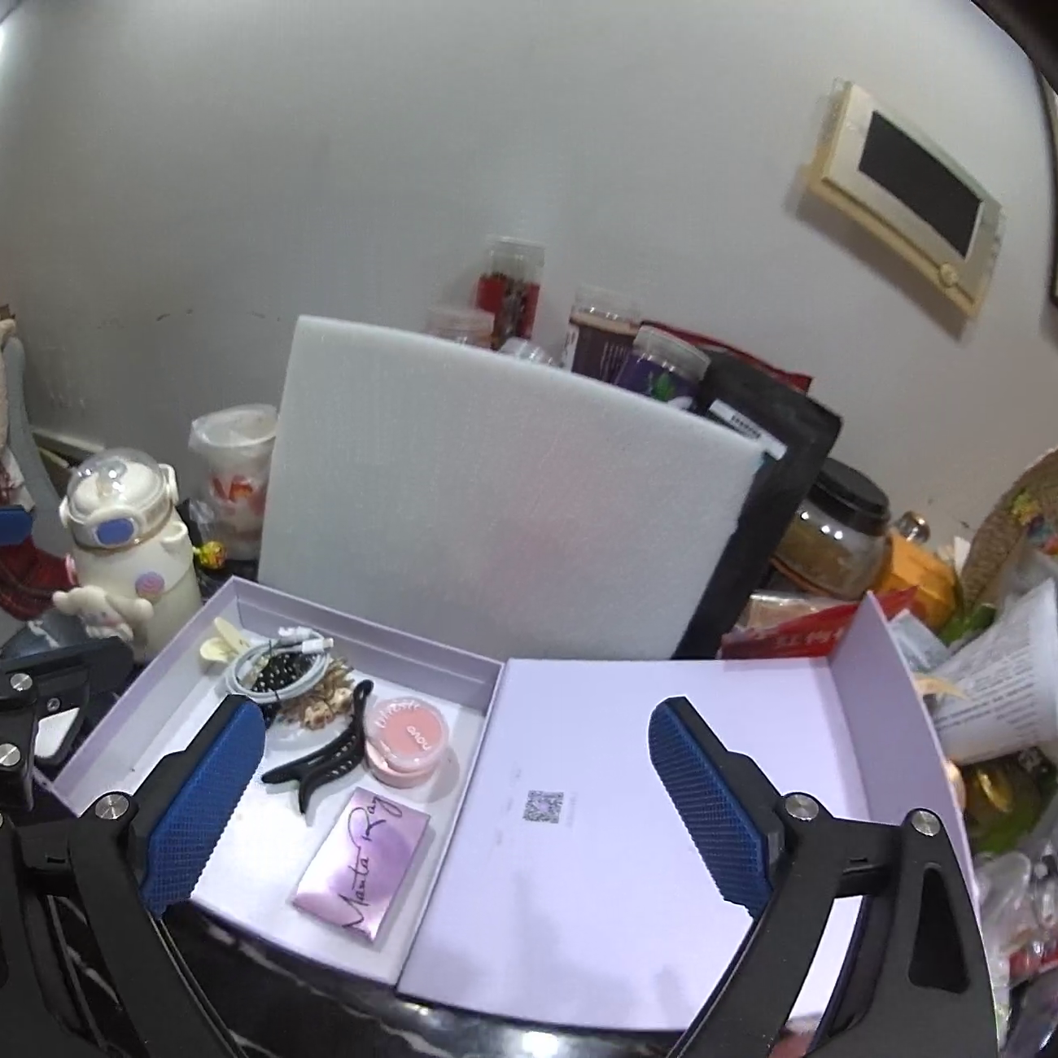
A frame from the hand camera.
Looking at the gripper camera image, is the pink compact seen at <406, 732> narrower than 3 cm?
no
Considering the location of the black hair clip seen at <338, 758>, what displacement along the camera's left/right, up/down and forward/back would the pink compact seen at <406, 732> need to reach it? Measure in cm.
left 4.2 cm, then down 1.4 cm, then back 1.6 cm
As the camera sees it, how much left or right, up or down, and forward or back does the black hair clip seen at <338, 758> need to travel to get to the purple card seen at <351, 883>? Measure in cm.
right 1.6 cm, then down 5.5 cm, then back 5.9 cm
